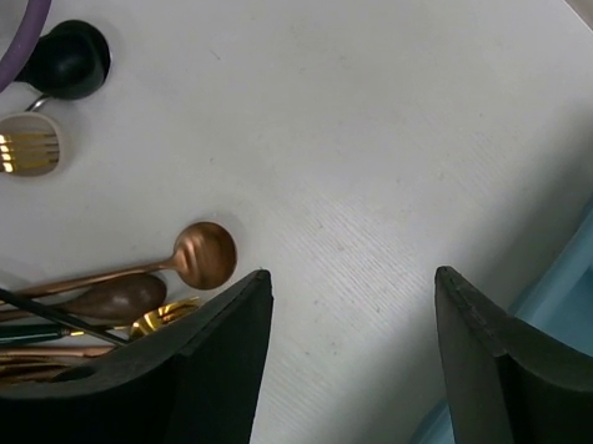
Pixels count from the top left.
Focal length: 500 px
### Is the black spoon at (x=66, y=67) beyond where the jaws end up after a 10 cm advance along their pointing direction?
Yes

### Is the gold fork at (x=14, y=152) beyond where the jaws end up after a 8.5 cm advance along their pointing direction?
Yes

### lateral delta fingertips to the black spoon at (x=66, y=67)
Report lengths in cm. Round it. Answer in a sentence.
Compared with the fingertips, the black spoon at (x=66, y=67) sits off to the side by 19 cm left.

